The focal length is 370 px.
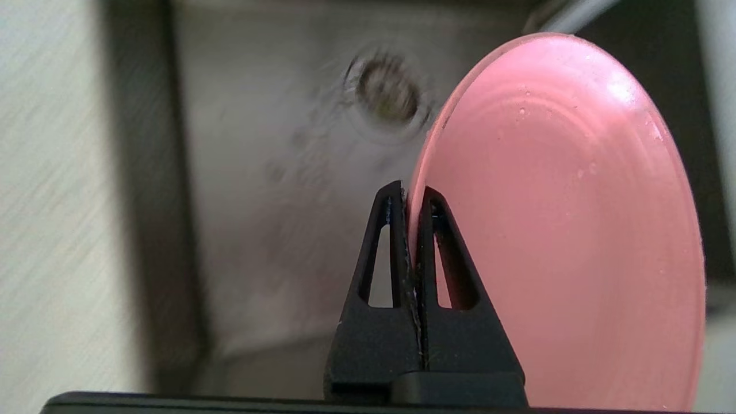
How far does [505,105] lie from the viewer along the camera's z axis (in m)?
0.183

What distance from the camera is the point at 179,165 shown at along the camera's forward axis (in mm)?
361

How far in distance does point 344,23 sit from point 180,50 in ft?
0.561

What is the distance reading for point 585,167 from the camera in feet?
0.696

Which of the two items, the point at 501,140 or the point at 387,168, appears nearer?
the point at 501,140

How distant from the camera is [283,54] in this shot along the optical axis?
1.281 feet

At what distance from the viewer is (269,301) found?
0.382m

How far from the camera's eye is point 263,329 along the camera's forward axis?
0.370m

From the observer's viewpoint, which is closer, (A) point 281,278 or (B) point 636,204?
(B) point 636,204

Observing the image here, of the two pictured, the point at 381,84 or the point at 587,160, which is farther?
the point at 381,84

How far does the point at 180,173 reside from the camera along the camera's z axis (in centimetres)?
36.1

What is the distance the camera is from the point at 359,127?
0.425 meters

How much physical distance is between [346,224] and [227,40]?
0.728ft

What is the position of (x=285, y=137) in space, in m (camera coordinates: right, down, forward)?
(-0.086, -0.075, 0.397)

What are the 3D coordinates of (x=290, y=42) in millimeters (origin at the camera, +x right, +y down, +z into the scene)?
(-80, -175, 393)

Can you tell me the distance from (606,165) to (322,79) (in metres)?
0.292

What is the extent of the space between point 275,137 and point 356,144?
0.090 m

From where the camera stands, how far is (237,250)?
0.381 meters

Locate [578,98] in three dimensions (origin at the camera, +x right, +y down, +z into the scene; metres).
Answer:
(0.113, -0.059, 0.199)

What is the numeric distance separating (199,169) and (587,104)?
33.0 centimetres

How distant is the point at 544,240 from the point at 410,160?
262mm
